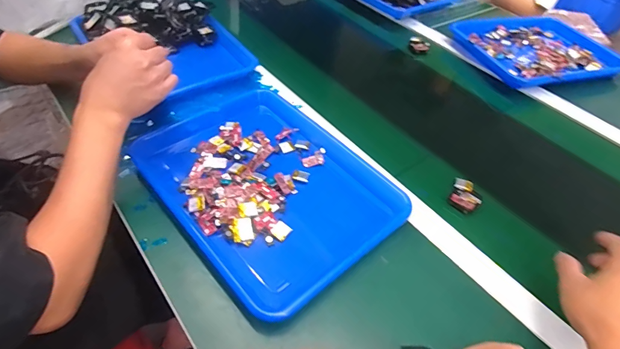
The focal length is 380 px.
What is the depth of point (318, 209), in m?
0.510
